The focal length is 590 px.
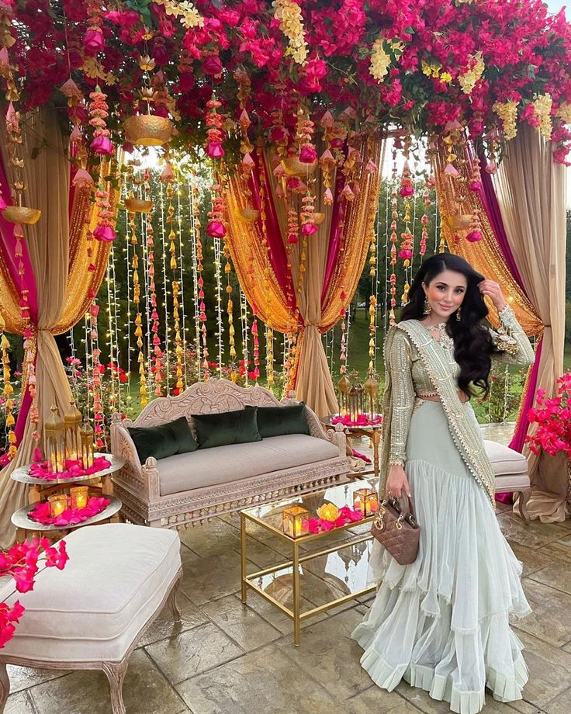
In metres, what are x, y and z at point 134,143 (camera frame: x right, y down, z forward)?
(-0.79, -1.12, 3.12)

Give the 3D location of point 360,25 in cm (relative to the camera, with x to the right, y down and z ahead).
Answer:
(39, -172, 309)

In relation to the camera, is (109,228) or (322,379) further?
(322,379)

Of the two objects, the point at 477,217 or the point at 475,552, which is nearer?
the point at 475,552

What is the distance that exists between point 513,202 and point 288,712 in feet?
12.3

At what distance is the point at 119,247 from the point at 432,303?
495 cm

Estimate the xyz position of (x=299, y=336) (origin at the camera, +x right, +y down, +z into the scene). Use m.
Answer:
(0.12, -0.17, 5.04)

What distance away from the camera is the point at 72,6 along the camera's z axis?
2.62 meters

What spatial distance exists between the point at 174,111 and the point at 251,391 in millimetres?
2046

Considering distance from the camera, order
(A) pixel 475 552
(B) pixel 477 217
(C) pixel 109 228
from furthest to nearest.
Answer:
(B) pixel 477 217 > (C) pixel 109 228 > (A) pixel 475 552

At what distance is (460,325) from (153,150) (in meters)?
2.65

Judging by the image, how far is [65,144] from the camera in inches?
146

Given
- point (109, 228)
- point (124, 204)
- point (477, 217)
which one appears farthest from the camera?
point (477, 217)

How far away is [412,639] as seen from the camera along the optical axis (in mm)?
2328

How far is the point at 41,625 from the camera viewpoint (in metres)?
2.08

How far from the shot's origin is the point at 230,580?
3.28 m

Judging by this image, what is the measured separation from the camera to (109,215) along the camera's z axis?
10.0ft

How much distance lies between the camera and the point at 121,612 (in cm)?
211

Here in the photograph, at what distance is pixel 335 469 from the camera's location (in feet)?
14.2

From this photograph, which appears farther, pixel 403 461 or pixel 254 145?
pixel 254 145

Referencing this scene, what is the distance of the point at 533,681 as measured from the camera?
236cm

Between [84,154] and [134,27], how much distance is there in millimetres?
935

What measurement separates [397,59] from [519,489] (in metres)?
2.78
